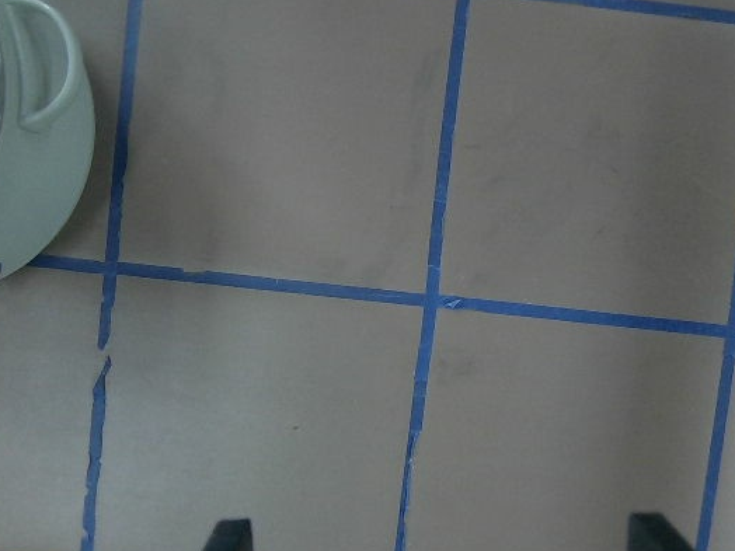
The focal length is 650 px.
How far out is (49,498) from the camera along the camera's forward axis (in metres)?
0.50

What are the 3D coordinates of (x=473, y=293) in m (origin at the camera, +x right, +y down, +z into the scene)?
(0.081, 0.014, 0.497)

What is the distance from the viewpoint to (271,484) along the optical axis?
1.649 feet

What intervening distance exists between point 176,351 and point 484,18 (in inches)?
13.50

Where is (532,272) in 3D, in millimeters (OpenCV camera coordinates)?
(126, -2, 496)

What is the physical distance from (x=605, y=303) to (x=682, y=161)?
12.3cm

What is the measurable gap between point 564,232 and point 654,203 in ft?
0.24

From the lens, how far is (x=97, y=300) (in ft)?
1.64

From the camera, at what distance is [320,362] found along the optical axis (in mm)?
500

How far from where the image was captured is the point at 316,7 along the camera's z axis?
494mm

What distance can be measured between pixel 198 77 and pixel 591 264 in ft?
1.08

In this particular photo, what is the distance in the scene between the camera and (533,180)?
495 mm

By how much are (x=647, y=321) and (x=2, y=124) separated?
0.45 metres

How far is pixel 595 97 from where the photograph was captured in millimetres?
493

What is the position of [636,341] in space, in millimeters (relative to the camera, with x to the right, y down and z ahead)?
(208, 51, 496)

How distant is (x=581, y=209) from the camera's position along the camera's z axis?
49.5 centimetres

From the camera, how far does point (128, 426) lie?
0.50m

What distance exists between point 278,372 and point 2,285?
0.22 metres
